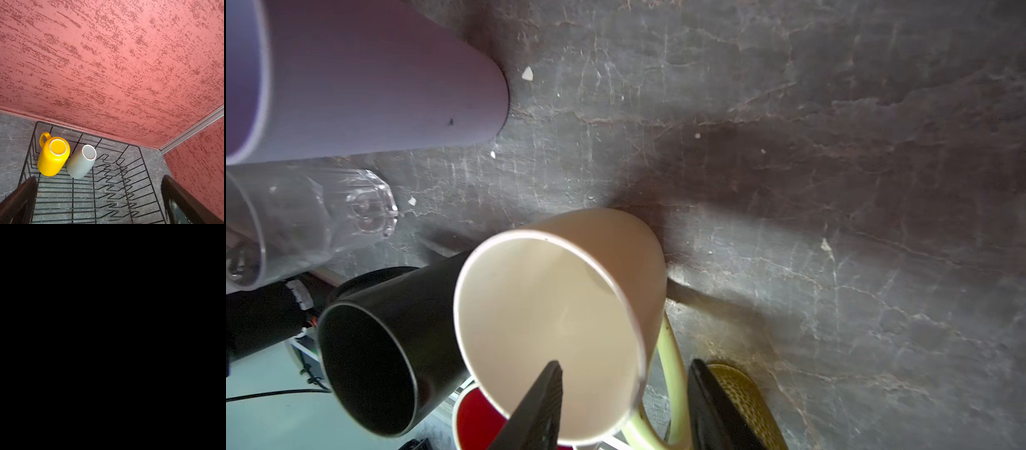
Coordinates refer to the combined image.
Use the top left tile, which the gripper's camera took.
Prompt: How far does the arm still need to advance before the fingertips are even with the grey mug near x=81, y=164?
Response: 22.1 cm

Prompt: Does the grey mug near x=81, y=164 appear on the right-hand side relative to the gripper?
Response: no

